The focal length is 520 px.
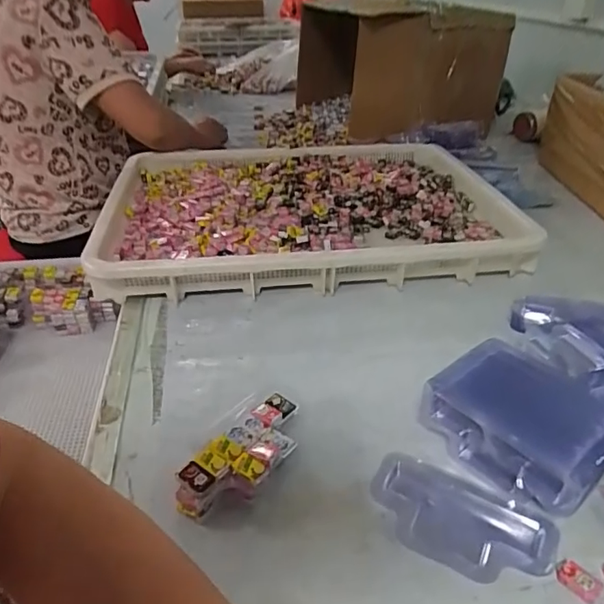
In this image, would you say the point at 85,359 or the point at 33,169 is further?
the point at 33,169

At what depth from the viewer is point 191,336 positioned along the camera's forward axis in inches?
25.46

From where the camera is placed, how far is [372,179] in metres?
0.932

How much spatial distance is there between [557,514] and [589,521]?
24 mm

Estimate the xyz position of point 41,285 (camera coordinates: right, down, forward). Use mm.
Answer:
(-420, -27, 842)

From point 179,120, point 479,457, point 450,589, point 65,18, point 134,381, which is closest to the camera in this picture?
point 450,589

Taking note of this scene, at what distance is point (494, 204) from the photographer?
2.855 feet

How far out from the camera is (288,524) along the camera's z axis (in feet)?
1.379

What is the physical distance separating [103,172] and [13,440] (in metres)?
0.899

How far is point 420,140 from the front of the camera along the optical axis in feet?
3.812

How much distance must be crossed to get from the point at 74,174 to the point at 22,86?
0.172 meters

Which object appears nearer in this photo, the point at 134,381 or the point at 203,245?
the point at 134,381

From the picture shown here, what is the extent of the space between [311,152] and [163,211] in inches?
13.78

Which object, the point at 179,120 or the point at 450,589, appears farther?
the point at 179,120

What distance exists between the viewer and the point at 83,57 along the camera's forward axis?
92.3 centimetres

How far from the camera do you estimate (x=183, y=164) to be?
1.007m

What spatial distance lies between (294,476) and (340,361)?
0.164 m

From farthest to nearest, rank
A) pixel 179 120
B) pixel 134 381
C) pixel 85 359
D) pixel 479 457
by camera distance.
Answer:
pixel 179 120 > pixel 85 359 > pixel 134 381 > pixel 479 457

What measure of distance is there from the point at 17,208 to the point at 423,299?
823mm

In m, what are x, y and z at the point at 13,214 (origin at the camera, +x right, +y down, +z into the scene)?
(-0.585, -0.178, 1.057)

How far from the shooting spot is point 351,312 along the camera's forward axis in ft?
2.208

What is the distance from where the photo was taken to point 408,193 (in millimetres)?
887

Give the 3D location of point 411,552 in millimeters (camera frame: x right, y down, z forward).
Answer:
(83, 190, 396)
